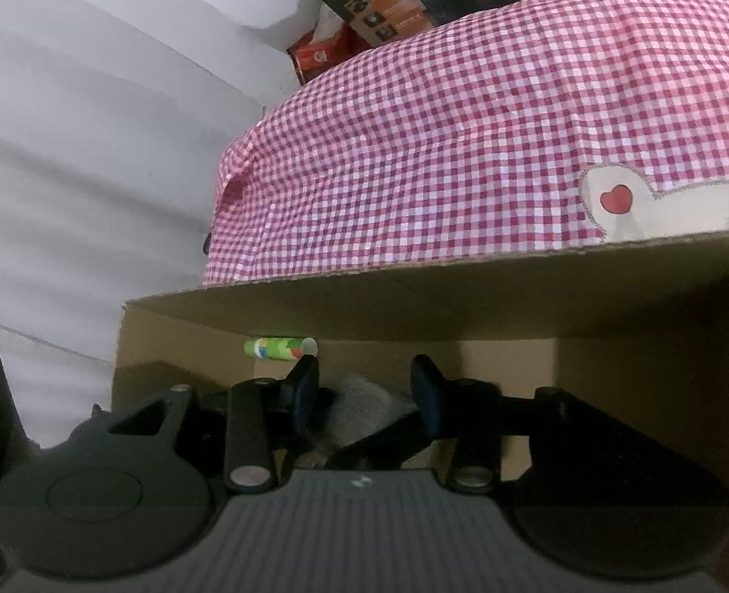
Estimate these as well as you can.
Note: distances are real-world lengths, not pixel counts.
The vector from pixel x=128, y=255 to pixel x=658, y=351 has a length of 126 centimeters.
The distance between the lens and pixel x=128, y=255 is 102 centimeters.
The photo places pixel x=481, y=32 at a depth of 20 centimeters.
